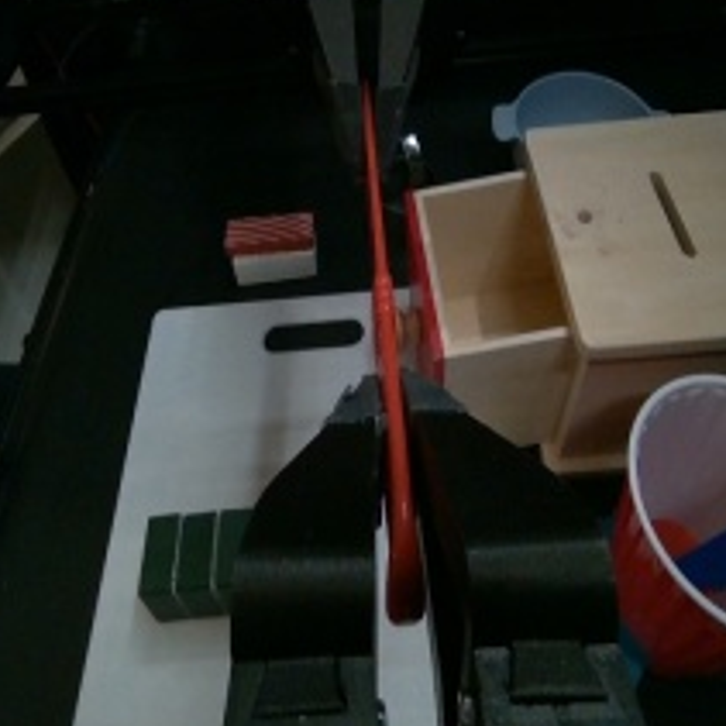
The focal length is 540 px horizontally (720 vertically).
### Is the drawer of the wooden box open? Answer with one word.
Yes

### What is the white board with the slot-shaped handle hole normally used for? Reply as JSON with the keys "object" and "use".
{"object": "white cutting board", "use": "cutting and preparing food on"}

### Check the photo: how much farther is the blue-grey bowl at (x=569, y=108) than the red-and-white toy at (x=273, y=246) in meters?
approx. 0.085 meters

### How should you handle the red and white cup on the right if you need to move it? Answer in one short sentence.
Grip it gently and keep it upright so that the things inside don't spill out.

